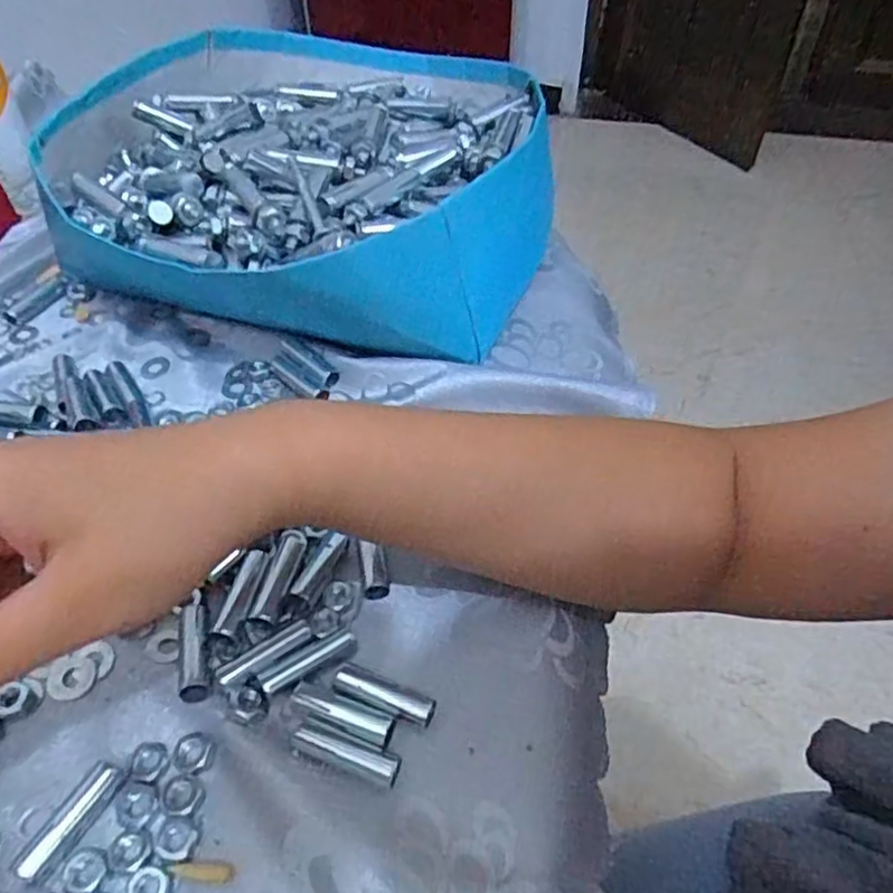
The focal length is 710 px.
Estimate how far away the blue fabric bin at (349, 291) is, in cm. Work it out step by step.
Endpoints: (29, 151), (552, 223)
Physical size ≈ 33.9 cm
Apparent size = sqrt((552 - 29)^2 + (223 - 151)^2) = 528 px
Distance = focal length * physical size / apparent size = 710 * 33.9 / 528 = 45.6 cm
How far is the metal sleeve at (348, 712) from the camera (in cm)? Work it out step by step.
Endpoints: (293, 690), (392, 734)
Physical size ≈ 4.0 cm
Apparent size = sqrt((392 - 293)^2 + (734 - 690)^2) = 108 px
Distance = focal length * physical size / apparent size = 710 * 4.0 / 108 = 26.3 cm
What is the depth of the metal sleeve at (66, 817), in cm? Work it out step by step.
Endpoints: (118, 766), (21, 880)
Physical size ≈ 5.0 cm
Apparent size = sqrt((118 - 21)^2 + (880 - 766)^2) = 150 px
Distance = focal length * physical size / apparent size = 710 * 5.0 / 150 = 23.7 cm
